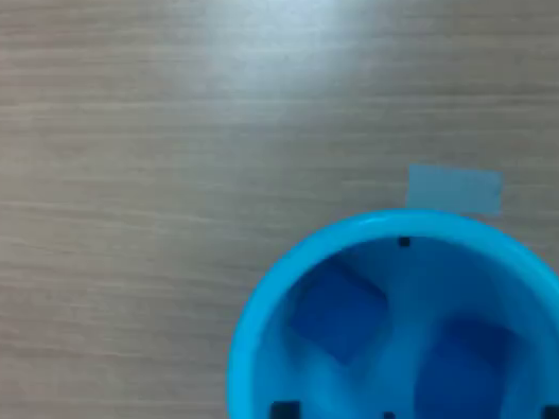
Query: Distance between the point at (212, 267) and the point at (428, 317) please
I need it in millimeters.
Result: around 85 millimeters
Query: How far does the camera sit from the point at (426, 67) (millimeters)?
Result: around 240 millimeters
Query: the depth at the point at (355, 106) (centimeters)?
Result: around 24.5 centimeters
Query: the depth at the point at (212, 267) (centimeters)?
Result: around 25.8 centimeters
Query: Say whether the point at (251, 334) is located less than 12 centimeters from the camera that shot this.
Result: no
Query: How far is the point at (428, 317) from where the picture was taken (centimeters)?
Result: around 24.3 centimeters
